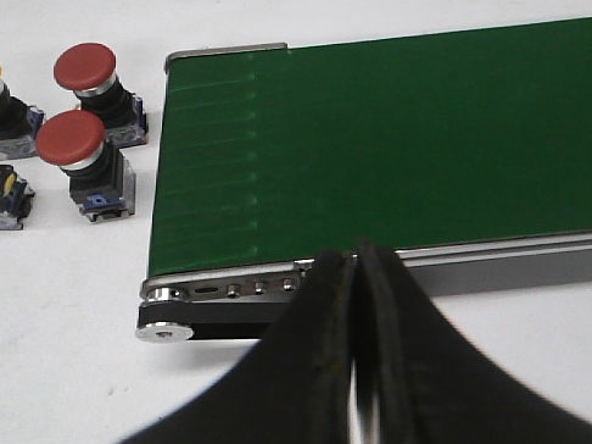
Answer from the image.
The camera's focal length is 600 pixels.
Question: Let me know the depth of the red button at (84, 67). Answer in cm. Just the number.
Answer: 37.8

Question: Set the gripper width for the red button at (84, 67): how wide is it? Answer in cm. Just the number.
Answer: 3.7

